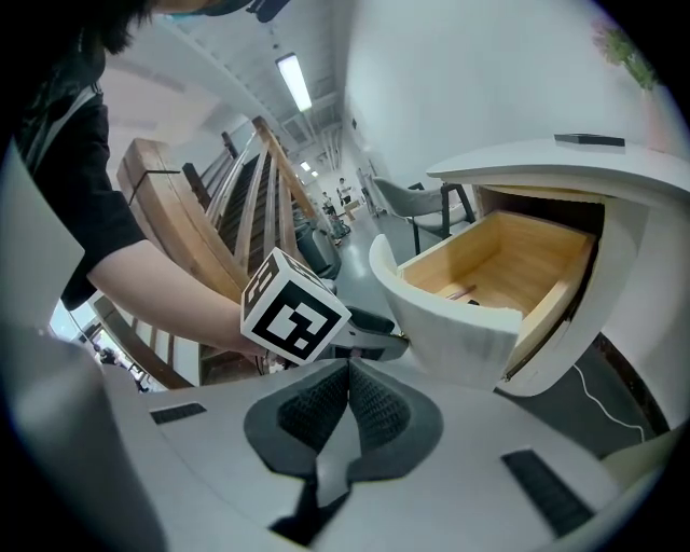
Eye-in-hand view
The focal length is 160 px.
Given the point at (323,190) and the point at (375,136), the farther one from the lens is the point at (323,190).
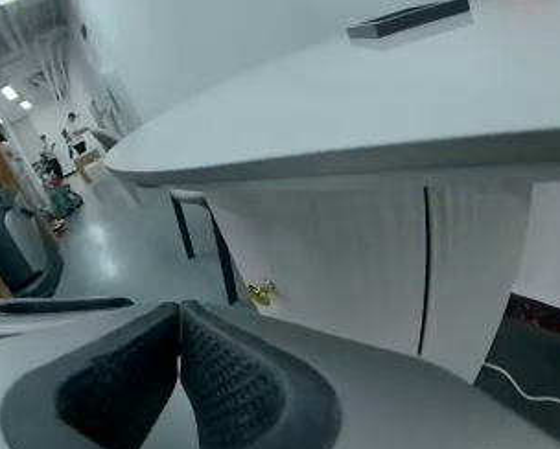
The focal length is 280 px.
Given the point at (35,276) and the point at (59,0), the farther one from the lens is the point at (59,0).
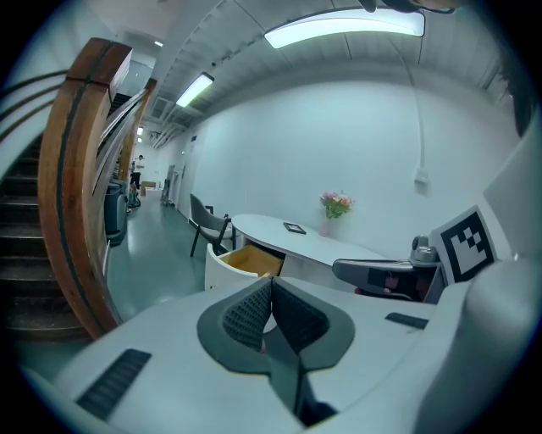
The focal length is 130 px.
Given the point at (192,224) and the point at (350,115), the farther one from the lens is the point at (192,224).
